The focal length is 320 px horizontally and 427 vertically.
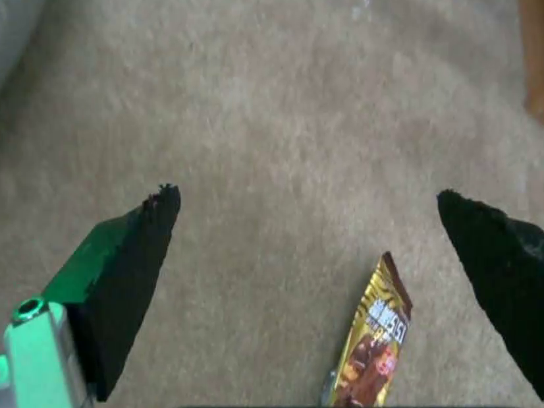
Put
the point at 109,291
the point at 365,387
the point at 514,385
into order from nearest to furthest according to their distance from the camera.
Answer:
the point at 109,291 → the point at 365,387 → the point at 514,385

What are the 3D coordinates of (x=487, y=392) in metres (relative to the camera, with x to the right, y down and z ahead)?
(0.246, 0.162, 0.355)

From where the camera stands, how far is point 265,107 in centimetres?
34.9

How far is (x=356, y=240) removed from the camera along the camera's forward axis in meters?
0.346

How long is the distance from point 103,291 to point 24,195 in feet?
0.752

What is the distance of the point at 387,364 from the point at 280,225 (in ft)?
0.477

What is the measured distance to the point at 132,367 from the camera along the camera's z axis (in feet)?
0.810

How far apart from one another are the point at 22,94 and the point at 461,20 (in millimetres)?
614

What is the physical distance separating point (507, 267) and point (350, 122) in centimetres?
31.1

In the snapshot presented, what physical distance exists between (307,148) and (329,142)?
1.24 inches

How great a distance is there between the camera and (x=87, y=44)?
29.9 centimetres

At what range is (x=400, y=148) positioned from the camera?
0.405 meters

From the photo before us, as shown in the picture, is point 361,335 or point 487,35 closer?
point 361,335

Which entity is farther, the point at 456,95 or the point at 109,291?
the point at 456,95

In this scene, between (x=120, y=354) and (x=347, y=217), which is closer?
(x=120, y=354)

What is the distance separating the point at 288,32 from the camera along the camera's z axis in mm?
389

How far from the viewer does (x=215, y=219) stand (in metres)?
0.299

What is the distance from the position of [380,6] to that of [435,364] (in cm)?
37.3

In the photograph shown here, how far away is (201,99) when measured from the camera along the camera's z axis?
325 millimetres

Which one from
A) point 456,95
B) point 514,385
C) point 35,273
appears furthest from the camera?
point 456,95

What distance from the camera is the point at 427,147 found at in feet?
1.387

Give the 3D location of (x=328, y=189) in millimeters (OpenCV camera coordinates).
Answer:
(62, -12, 351)

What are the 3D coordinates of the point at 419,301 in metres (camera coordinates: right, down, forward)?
(0.166, 0.083, 0.356)
